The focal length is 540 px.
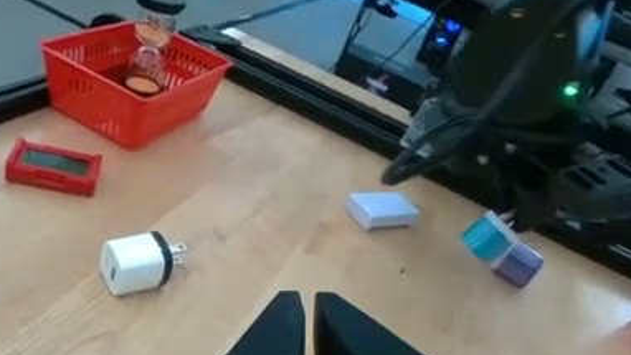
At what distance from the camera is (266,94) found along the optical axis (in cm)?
63.1

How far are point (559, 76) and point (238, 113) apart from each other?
1.125 feet

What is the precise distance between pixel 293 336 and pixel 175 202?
33.8 cm

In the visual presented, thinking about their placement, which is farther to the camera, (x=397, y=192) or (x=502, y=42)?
(x=397, y=192)

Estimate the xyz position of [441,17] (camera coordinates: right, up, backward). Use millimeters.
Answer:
(217, 278, -988)

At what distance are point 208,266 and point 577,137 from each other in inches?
10.12

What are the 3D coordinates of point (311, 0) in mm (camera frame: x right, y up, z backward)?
(-50, 1435, -4508)

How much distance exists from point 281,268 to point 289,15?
3848mm

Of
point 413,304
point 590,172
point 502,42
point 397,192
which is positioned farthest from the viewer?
point 397,192

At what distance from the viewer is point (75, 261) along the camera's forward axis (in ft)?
1.03

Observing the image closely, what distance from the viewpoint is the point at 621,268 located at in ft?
1.88

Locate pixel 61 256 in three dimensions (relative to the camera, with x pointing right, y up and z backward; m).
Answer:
(-0.157, -0.049, -0.314)

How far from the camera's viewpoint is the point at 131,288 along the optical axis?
0.998ft

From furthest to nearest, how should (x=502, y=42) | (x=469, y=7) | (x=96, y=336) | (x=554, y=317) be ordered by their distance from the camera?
(x=469, y=7), (x=554, y=317), (x=502, y=42), (x=96, y=336)

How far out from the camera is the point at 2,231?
1.024ft

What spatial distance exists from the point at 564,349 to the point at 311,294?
210mm

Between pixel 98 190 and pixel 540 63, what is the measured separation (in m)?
0.30

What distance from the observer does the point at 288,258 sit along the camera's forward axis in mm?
396

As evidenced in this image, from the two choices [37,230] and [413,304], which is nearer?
[37,230]

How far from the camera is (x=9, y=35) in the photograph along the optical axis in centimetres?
241.2

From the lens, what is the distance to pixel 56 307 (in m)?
0.28

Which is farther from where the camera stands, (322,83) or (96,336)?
(322,83)

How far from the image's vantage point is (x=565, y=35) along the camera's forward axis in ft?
0.96
